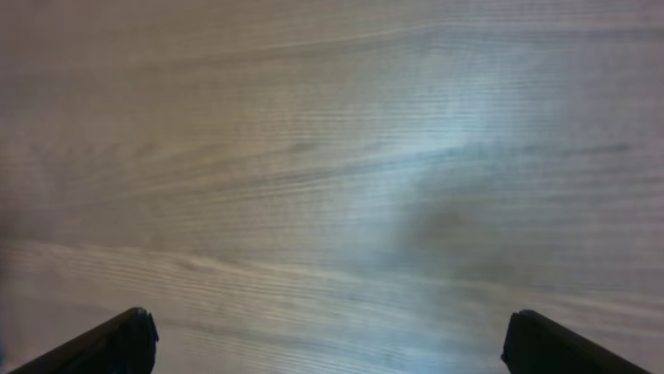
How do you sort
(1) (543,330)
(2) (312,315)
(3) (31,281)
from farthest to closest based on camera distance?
1. (3) (31,281)
2. (2) (312,315)
3. (1) (543,330)

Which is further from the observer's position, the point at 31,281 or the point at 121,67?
the point at 31,281

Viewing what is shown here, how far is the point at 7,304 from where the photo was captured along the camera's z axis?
49.4 cm

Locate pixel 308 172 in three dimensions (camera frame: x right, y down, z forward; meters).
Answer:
(-0.023, -0.014, 0.371)

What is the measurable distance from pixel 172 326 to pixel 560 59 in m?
0.460

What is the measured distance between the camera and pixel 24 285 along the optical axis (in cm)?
48.5

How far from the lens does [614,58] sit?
29.6cm

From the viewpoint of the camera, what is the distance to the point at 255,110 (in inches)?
15.15

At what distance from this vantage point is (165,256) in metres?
0.421

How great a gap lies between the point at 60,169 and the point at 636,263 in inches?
23.71

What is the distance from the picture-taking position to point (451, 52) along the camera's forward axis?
330mm

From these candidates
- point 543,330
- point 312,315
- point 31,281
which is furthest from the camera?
point 31,281

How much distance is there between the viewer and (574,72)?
304 millimetres

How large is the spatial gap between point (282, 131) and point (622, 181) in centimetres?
29.2

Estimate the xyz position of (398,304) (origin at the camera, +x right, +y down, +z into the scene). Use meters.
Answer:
(0.061, 0.108, 0.348)

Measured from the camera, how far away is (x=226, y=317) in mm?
400

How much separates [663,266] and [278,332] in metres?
0.335

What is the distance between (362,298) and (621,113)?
263mm

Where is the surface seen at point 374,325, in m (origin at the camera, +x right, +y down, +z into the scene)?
(0.040, 0.130, 0.355)

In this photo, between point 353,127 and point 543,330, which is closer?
point 543,330

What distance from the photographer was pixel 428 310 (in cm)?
34.1

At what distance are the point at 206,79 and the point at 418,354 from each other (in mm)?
345

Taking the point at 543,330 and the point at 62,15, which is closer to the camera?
the point at 543,330
